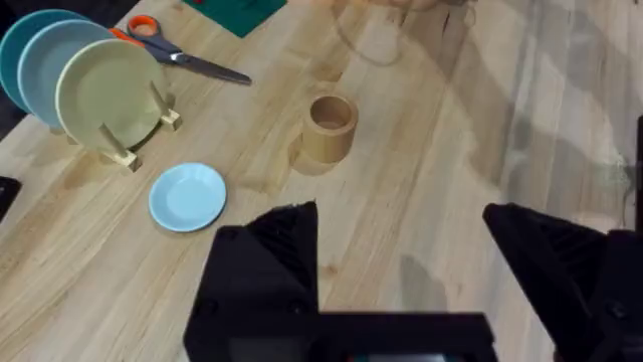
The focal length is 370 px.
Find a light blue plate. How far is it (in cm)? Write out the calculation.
Pixel: (188, 187)
Edge pixels: (150, 197), (225, 197)
Size in pixels = 225 - 150 = 75 px
Actual size ~ 7.8 cm
Depth = focal length * actual size / size in pixels = 370 * 7.8 / 75 = 38.5 cm
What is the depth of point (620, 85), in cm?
50.3
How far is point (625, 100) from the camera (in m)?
0.492
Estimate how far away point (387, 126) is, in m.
0.451
